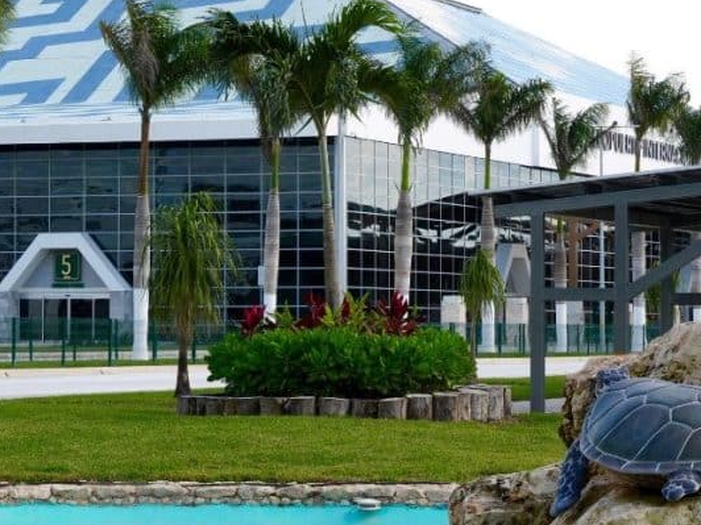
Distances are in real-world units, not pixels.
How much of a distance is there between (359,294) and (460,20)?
20.2 metres

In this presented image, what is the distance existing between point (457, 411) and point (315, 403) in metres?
2.12

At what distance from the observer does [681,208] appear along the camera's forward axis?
28.5 metres

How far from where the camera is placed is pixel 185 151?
207ft

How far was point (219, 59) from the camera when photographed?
3184 centimetres

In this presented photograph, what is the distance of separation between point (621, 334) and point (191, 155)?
3983cm

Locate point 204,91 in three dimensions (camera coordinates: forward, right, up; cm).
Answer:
(6426, -564, 664)

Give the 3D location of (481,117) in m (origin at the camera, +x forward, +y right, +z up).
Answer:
(58.07, 4.55, 5.04)

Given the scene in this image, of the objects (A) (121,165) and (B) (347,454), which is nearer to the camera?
(B) (347,454)

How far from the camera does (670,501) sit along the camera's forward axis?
373 inches

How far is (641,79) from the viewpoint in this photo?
65.0 m

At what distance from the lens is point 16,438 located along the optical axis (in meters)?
19.2

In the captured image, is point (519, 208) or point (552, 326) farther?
point (552, 326)

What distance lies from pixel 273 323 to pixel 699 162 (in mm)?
46978

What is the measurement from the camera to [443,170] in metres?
67.8

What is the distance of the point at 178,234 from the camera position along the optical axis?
2506 cm

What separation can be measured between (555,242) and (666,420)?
57.4 metres

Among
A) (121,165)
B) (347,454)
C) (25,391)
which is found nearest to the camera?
(347,454)

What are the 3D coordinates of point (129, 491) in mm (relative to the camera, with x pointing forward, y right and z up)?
(15260, -2037, -2118)

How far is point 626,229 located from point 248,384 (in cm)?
651

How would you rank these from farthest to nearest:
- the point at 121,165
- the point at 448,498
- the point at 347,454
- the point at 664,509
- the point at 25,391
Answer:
the point at 121,165 → the point at 25,391 → the point at 347,454 → the point at 448,498 → the point at 664,509

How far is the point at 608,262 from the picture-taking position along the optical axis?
259 feet

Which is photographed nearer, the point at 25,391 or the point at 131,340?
the point at 25,391
